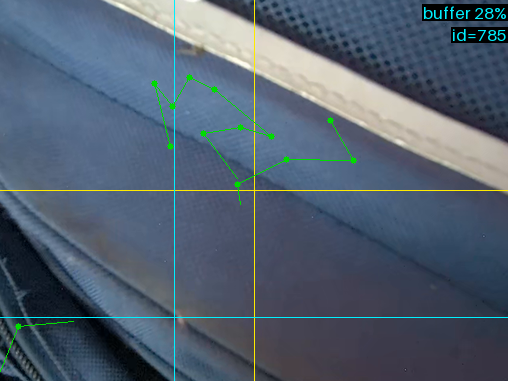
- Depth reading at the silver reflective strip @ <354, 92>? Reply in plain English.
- The silver reflective strip @ <354, 92> sits 6.8cm from the camera.
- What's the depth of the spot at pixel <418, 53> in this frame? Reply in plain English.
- The spot at pixel <418, 53> sits 6.7cm from the camera.
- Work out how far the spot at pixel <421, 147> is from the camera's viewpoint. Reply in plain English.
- The estimated depth of the spot at pixel <421, 147> from the camera is 6.9cm.
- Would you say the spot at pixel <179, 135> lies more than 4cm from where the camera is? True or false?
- True
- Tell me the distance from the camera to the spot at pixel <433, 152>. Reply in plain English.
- The camera is separated from the spot at pixel <433, 152> by 6.9cm.
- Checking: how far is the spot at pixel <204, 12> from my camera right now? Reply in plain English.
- The distance between the camera and the spot at pixel <204, 12> comes out to 6.8cm.
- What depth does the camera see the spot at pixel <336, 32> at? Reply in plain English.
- From the lens, the spot at pixel <336, 32> is about 6.7cm away.
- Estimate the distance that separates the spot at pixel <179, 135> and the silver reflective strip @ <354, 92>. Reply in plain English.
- The real-world distance between the spot at pixel <179, 135> and the silver reflective strip @ <354, 92> is approximately 3.5cm.
